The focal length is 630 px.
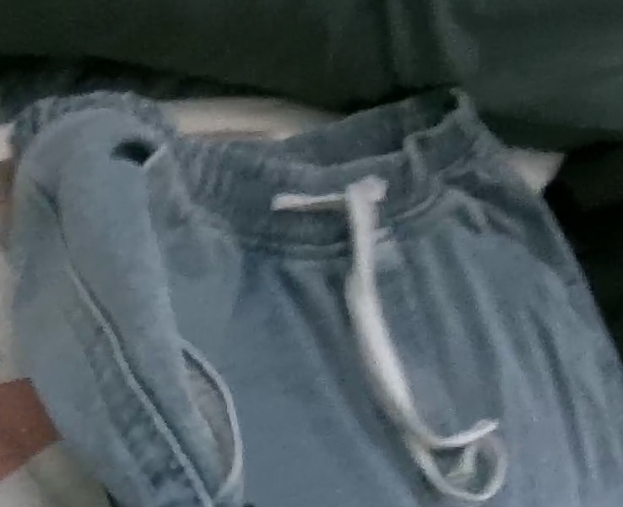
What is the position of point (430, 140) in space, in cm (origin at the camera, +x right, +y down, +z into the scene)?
(7.2, -6.8, 36.8)

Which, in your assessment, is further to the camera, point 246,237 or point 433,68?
point 433,68

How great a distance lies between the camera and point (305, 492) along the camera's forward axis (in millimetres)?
247

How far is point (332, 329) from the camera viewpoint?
29.5 centimetres

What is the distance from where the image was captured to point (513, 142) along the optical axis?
44.1 cm

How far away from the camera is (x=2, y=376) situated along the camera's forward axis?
186mm

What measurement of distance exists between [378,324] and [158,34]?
0.562 ft

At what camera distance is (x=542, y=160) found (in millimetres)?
462

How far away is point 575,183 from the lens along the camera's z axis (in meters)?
0.46

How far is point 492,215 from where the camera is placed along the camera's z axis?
413 millimetres

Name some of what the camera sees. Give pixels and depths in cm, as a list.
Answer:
- blue trousers [457, 318]: 35.1 cm

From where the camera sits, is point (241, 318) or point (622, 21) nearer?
point (241, 318)

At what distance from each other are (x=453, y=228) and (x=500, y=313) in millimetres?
59

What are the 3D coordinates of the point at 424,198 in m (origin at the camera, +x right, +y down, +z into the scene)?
(0.068, -0.034, 0.371)

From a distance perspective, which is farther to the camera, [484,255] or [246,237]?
[484,255]

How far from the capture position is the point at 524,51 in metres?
0.37

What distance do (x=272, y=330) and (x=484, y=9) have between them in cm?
22.4

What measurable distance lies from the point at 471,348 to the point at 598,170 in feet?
0.72
